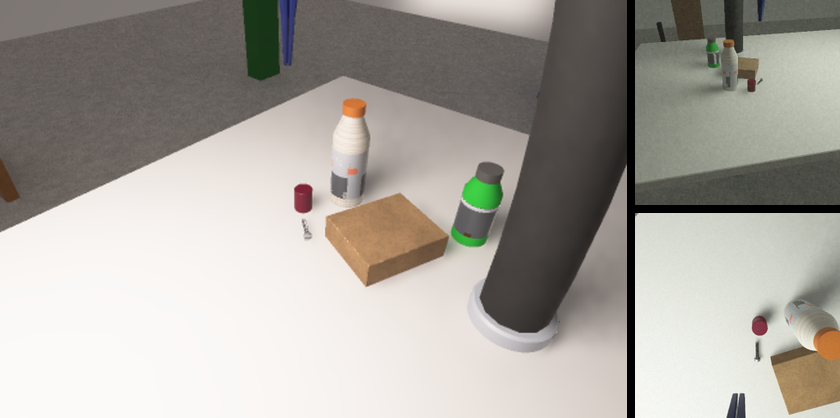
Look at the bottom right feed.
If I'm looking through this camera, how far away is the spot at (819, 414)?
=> 36.4 cm
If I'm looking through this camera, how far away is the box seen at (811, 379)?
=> 31.1 cm
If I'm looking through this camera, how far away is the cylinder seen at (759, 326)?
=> 30.0 cm
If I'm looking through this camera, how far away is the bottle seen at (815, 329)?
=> 19.6 cm
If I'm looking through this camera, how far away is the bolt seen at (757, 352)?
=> 33.8 cm
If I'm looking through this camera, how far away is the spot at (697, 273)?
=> 32.4 cm
